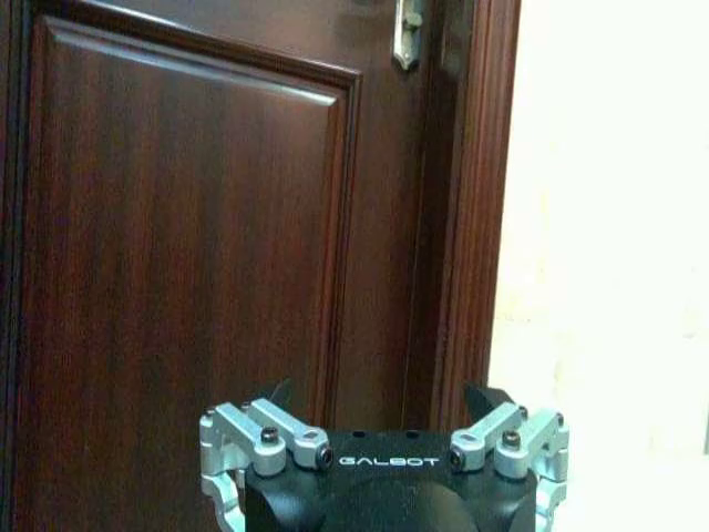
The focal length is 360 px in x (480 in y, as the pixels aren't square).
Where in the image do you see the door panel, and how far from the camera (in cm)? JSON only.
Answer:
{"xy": [178, 277], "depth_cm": 49.4}

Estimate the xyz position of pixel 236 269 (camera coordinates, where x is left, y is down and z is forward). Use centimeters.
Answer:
(18.1, -0.1, 51.5)

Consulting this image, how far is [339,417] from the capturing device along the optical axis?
569 millimetres

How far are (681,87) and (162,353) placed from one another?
2.902 feet

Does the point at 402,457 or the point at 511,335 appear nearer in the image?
the point at 402,457

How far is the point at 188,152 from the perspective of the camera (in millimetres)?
489

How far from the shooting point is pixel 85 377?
18.49 inches

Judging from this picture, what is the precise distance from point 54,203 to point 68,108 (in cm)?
9.2

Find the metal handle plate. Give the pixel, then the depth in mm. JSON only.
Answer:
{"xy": [407, 32], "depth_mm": 550}

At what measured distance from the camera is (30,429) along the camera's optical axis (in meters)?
0.46

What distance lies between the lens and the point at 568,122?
54.2 cm

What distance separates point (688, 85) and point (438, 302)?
0.53 m

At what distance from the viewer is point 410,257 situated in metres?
0.58

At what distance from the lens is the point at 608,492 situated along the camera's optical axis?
0.60 meters

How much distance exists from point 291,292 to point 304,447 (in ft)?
1.40

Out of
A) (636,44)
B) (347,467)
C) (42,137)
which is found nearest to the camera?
(347,467)

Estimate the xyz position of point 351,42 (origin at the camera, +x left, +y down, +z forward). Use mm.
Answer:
(16, -259, 541)

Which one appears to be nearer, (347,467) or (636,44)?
(347,467)

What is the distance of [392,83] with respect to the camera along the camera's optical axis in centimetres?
56.2
